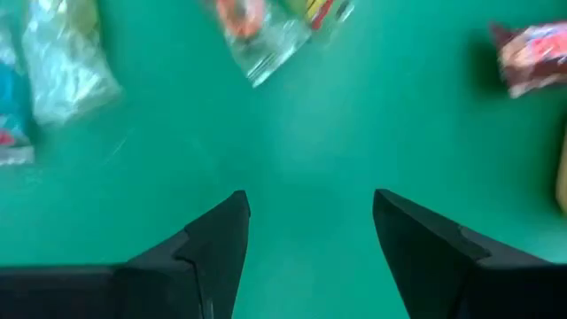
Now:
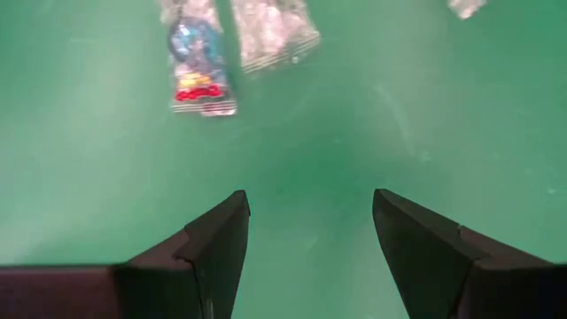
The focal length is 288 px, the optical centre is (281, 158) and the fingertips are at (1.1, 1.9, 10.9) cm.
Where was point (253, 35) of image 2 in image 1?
[50, 82]
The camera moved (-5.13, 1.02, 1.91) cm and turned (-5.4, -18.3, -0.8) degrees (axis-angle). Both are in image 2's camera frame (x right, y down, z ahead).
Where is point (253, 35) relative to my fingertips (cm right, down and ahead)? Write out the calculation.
In image 1: (50, 82)
Lens distortion: small
Corrected for the turn = (50, 82) rotated by (5.4, 18.3, 0.8) degrees = (171, 66)
Shift in x = 171 - 253 = -82 px
Pixels from centre = 171 - 281 = -110 px
Depth = (focal length * move right - pixels from centre * move ahead) / shift = (288 * (-5.13) - (-110) * 1.91) / (-82) = (-1477.44 - (-210.1)) / (-82) = -1267.34 / (-82) = 15.5 cm
Right of the camera = (x - centre x) * depth / focal length = (253 - 281) * 15.5 / 288 = -1.5 cm
Down from the camera = (y - centre y) * depth / focal length = (35 - 158) * 15.5 / 288 = -6.6 cm
Offset = (right, down, depth) - fingertips = (-1.5, -6.6, 15.5) - (1.1, 1.9, 10.9) = (-2.6, -8.5, 4.6) cm
Between the fingers? no
